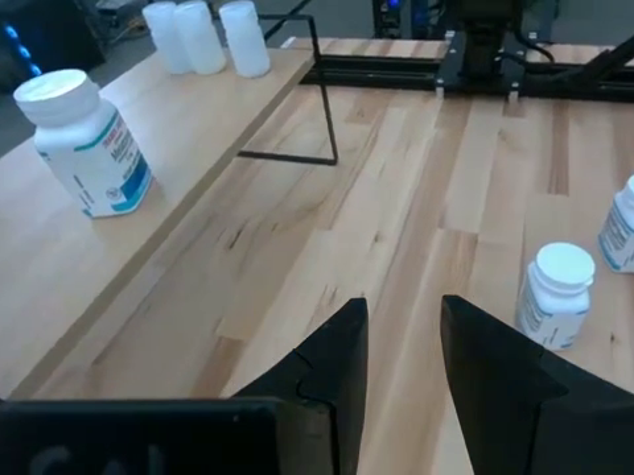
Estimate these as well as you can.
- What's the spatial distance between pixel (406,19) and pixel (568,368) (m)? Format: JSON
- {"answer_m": 2.452}
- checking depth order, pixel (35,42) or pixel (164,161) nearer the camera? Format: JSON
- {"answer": "pixel (164,161)"}
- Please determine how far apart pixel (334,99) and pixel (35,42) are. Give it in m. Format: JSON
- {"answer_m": 3.334}
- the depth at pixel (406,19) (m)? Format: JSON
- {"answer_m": 2.184}
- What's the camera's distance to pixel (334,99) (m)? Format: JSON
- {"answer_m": 0.691}
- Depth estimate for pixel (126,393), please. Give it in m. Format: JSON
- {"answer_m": 0.378}
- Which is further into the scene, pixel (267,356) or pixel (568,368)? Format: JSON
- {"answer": "pixel (267,356)"}
